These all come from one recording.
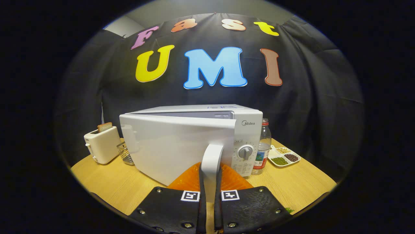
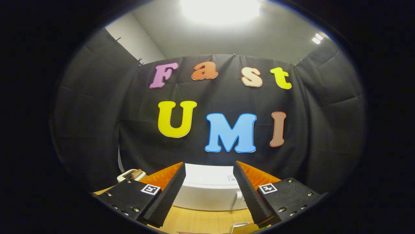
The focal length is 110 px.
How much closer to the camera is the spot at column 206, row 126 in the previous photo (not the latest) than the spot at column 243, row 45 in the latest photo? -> 139.3 centimetres.
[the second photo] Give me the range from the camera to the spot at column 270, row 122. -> ~66.1 centimetres.
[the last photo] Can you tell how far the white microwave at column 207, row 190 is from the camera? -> ~35.1 centimetres.
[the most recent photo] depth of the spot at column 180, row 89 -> ~77.6 centimetres.
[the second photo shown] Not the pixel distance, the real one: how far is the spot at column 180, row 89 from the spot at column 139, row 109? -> ~40.0 centimetres.
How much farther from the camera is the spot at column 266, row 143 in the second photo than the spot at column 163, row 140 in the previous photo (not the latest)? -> 49.6 centimetres.
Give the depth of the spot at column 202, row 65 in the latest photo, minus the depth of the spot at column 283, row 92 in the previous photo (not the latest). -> 30.8 centimetres.
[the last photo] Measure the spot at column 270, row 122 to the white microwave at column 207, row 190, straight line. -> ~62.1 centimetres.
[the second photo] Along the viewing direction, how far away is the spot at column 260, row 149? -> ~64.6 centimetres.
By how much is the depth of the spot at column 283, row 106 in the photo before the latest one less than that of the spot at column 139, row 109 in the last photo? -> 21.7 centimetres.
